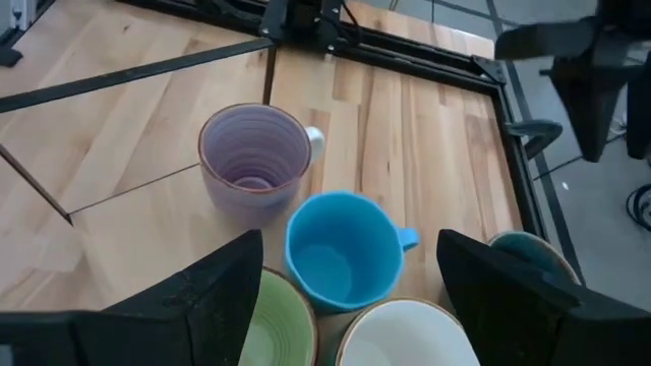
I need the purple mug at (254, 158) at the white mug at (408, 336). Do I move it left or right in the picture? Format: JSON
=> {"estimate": "right"}
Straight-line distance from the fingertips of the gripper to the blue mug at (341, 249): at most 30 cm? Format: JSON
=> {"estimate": true}
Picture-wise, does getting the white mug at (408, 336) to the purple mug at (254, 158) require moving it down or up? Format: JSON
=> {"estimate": "up"}
